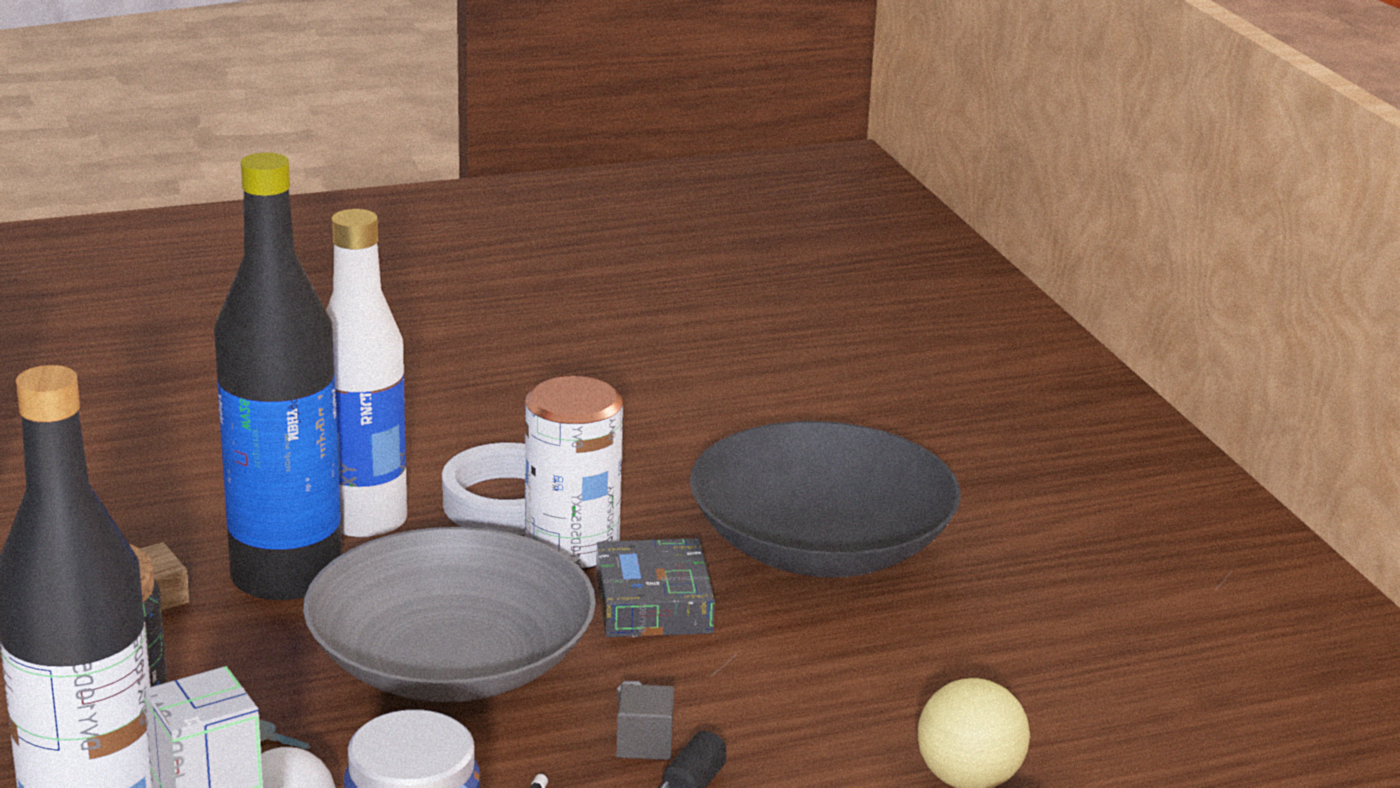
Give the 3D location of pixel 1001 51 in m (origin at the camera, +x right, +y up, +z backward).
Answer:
(0.269, 0.306, -2.082)

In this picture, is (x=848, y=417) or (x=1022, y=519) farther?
(x=848, y=417)

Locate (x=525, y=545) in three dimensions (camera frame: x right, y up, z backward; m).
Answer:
(-0.117, -0.102, -1.564)

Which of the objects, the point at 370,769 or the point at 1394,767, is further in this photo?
the point at 1394,767

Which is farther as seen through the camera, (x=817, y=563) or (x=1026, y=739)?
(x=817, y=563)

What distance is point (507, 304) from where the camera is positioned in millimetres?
1997

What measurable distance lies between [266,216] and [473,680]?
1.050ft

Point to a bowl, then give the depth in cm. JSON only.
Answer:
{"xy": [824, 496], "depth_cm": 170.7}

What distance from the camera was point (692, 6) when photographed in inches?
105.86

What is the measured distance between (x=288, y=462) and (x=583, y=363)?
0.423 metres

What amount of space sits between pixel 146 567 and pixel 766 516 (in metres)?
0.484

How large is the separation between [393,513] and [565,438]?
0.163 m

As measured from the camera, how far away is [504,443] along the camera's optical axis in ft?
5.661

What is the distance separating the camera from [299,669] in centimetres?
149.6

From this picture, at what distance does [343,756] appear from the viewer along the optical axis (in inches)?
55.73

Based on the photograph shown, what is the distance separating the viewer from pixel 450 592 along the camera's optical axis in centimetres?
156.3

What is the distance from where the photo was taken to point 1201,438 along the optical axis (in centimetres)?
182.4

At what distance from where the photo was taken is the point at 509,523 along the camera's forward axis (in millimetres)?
1650
